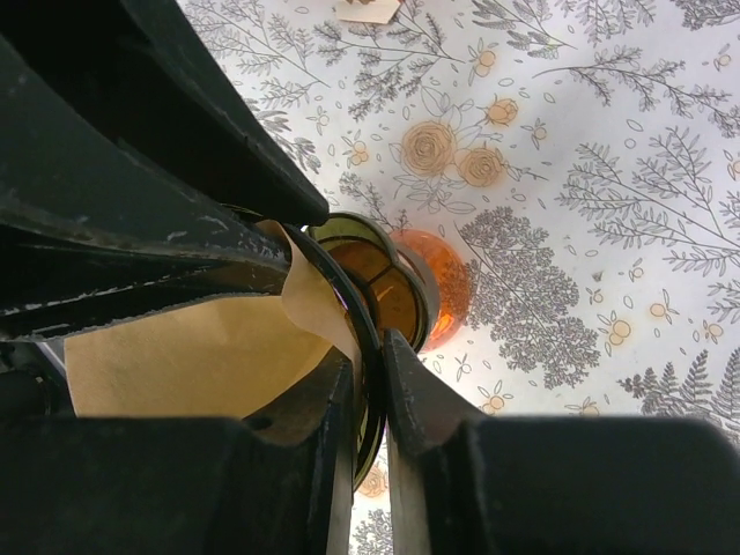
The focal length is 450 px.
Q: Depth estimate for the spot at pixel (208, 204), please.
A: That's 9.3 centimeters.
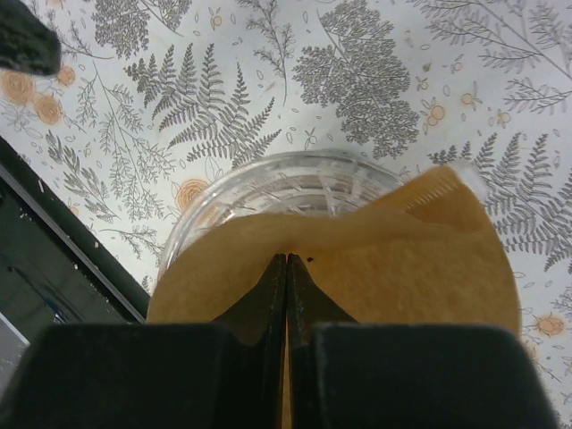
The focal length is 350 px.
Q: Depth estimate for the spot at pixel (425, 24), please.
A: That's 27.5 centimeters.
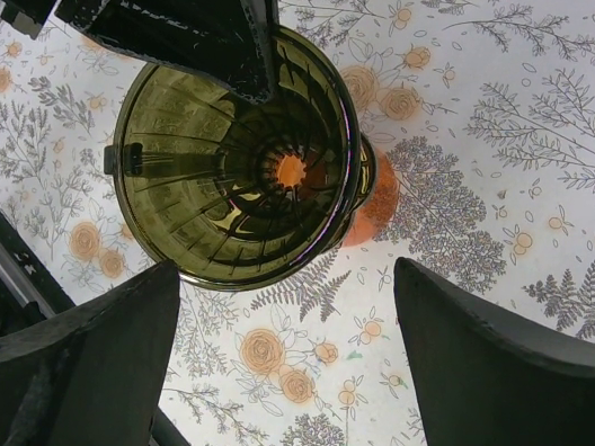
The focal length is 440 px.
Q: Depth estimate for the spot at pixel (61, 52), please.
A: That's 46.3 centimeters.
